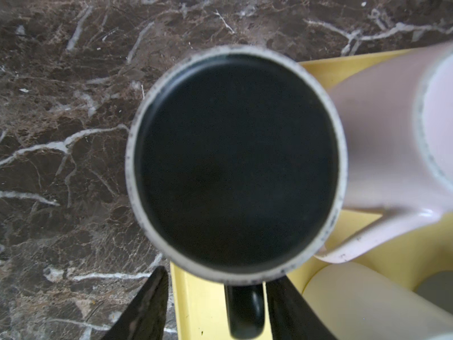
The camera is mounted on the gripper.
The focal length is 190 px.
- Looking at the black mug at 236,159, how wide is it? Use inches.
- 3.1 inches.
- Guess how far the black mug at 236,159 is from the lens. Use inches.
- 2.7 inches.
